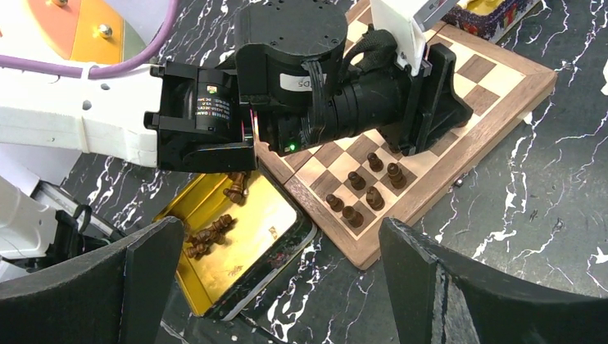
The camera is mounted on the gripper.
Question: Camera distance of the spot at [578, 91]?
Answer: 37.5 centimeters, roughly.

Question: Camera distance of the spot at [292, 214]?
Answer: 45.4 centimeters, roughly.

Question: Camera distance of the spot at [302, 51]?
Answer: 20.7 centimeters, roughly.

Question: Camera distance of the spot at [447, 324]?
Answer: 8.4 centimeters, roughly.

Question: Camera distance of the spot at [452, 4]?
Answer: 24.8 centimeters, roughly.

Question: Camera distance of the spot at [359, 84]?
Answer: 28.4 centimeters, roughly.

